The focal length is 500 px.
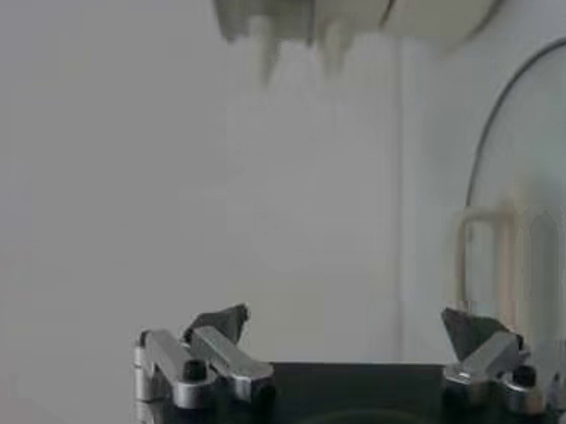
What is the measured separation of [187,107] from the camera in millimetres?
697

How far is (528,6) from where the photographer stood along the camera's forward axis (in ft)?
1.084

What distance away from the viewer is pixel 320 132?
69.1 cm

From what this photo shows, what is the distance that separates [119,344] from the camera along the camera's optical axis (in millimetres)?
708

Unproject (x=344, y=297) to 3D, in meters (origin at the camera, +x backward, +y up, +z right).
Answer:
(-0.695, -0.118, 0.087)

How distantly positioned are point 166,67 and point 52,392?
18.45 inches

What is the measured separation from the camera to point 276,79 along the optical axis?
692 mm

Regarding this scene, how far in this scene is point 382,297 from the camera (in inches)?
27.27

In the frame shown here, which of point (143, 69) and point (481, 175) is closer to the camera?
point (481, 175)

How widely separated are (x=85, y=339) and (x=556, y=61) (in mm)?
658

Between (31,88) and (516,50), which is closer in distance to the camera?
(516,50)

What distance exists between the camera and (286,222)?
0.696m

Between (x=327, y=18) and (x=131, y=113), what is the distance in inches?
15.71

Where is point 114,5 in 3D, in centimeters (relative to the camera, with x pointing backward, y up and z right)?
(-69.5, 28.4, -22.9)

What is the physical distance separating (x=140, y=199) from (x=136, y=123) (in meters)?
0.104

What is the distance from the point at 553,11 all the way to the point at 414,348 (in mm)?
442

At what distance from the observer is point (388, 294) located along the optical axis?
691 millimetres

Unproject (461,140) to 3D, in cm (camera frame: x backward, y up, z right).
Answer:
(-46.1, 6.8, 17.0)

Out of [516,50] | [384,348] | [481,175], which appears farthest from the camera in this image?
[384,348]

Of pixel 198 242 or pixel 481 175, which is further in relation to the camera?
pixel 198 242

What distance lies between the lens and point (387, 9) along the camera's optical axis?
384 millimetres

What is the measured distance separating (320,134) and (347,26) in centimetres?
30.3

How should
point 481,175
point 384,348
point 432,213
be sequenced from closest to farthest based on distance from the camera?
point 481,175, point 432,213, point 384,348
